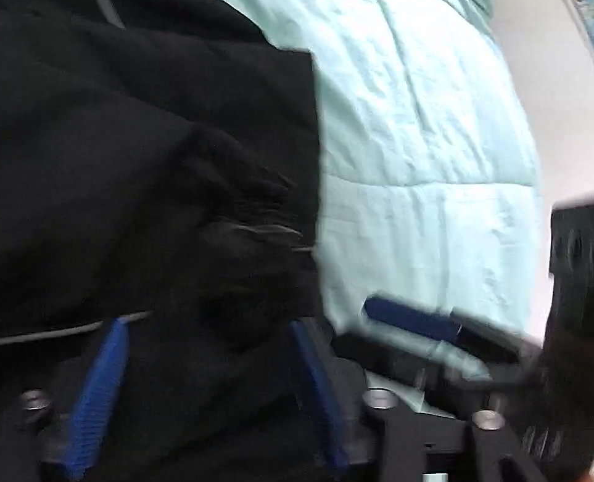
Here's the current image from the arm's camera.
- distance from camera to the spot at pixel (513, 318)?
- 0.569m
- distance from camera to the spot at pixel (308, 1)?
- 0.378m
- distance from camera to the spot at pixel (408, 193)?
- 0.466m
